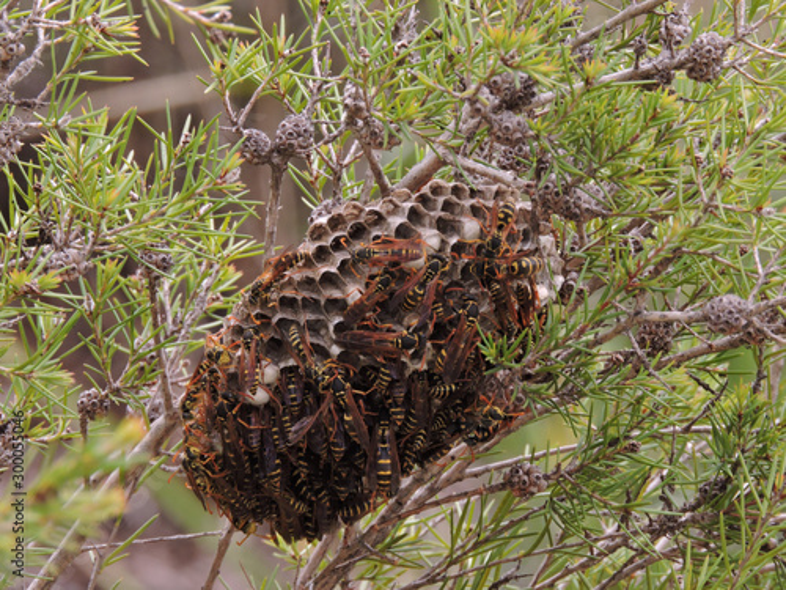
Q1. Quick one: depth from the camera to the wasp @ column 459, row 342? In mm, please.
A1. 231

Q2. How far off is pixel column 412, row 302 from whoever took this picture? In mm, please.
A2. 230

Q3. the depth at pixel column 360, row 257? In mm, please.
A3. 234

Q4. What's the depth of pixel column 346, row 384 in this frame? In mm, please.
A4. 233

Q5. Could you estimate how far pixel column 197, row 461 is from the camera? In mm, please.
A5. 247

